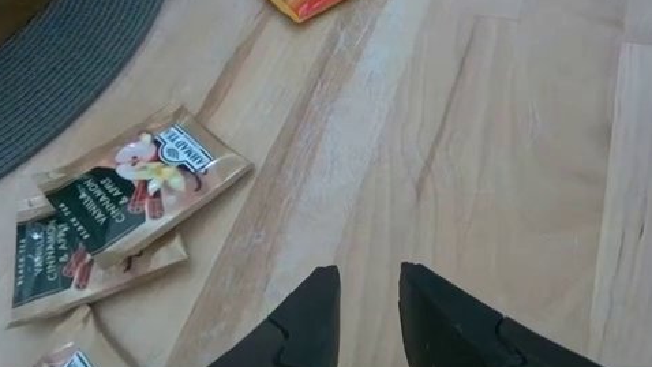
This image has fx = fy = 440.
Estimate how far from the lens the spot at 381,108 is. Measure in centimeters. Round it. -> 21
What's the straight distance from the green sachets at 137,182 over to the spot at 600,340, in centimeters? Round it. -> 19
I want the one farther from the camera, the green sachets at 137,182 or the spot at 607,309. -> green sachets at 137,182
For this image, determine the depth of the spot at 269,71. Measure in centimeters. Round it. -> 23
